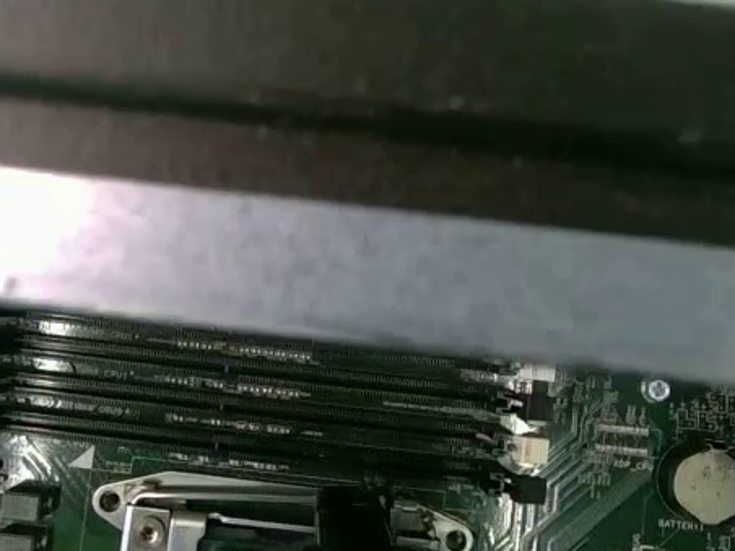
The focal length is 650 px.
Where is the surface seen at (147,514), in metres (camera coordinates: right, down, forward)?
(-0.058, 0.064, 0.167)

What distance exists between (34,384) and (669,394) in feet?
0.58

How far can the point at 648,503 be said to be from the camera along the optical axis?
7.37 inches

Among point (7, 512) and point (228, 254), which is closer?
point (228, 254)

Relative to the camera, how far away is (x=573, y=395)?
187 mm

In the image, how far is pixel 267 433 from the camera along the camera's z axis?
175 mm

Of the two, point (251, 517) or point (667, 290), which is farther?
point (251, 517)

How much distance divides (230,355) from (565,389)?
3.71 inches

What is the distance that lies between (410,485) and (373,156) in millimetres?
162

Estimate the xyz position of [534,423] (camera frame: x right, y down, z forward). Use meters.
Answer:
(0.043, 0.038, 0.172)

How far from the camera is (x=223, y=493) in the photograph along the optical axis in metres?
0.17

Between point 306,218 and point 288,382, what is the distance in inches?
5.94

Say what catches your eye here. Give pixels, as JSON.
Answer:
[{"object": "case wall", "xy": [313, 57]}]

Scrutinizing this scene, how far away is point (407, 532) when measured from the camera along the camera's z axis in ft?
0.57

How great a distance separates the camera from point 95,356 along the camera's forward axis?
17.1 cm

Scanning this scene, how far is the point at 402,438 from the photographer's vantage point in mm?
178

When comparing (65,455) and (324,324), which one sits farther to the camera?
(65,455)

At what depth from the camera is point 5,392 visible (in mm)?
166
